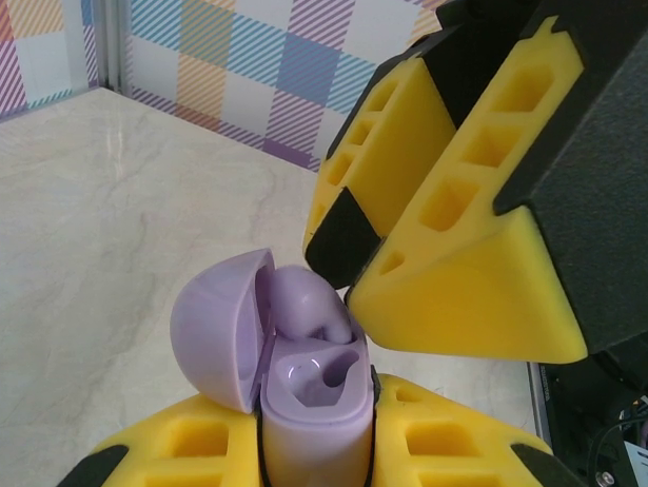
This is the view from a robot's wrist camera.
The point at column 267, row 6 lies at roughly 0.61 metres from the camera.
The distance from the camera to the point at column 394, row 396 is 0.08 metres.
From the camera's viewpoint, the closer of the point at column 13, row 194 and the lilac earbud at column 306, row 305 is the lilac earbud at column 306, row 305.
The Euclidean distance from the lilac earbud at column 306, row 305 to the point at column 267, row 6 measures 0.64 metres.
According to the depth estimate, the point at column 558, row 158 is 0.06 metres from the camera.
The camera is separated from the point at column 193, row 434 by 0.07 metres.
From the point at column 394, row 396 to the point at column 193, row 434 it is 0.04 metres.
